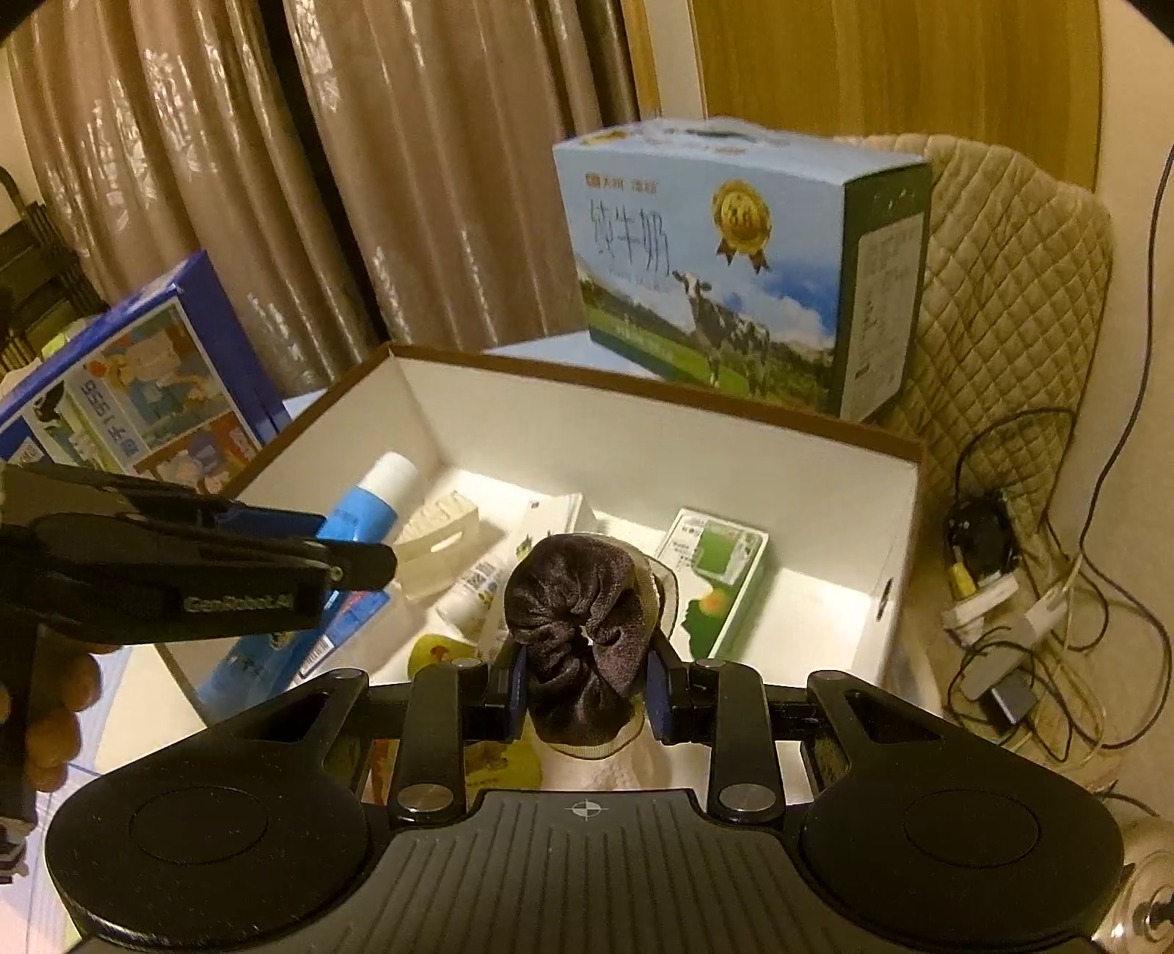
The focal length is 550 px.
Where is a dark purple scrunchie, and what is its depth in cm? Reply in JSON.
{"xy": [577, 614], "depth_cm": 12.4}
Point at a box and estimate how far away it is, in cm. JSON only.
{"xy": [748, 260], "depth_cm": 30.9}
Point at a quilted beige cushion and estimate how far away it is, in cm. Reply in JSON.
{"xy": [1021, 246], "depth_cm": 39.4}
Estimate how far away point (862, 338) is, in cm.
30.5
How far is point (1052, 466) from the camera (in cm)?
54.7
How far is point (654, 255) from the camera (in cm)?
37.9
